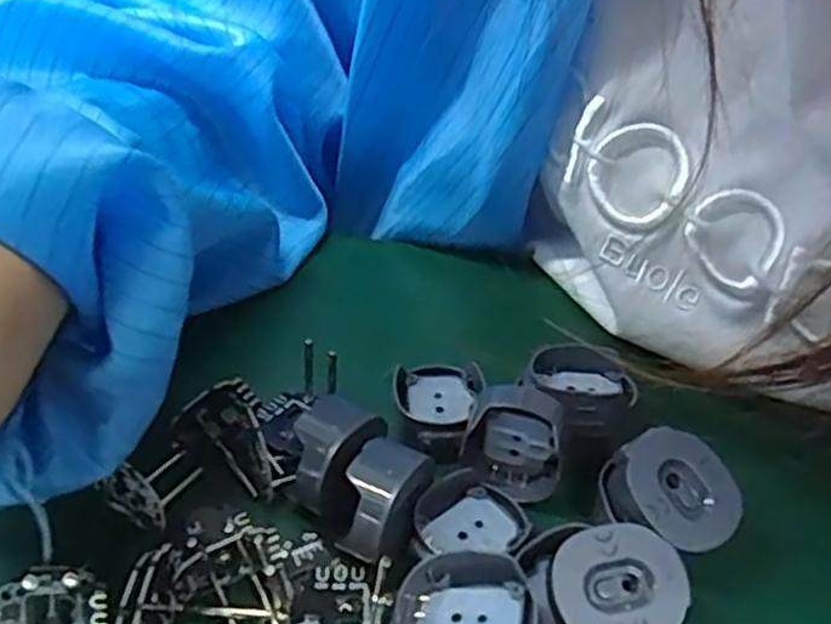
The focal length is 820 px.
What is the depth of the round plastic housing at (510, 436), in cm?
20.1
